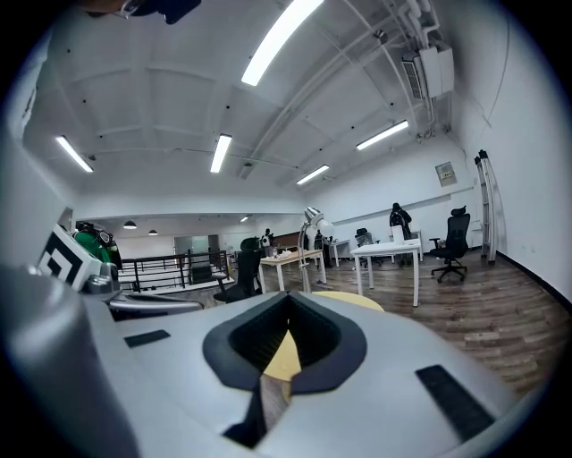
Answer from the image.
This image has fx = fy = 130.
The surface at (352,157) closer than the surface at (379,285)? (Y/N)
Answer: N
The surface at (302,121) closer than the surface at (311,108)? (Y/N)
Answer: N
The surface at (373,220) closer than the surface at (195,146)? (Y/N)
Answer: N
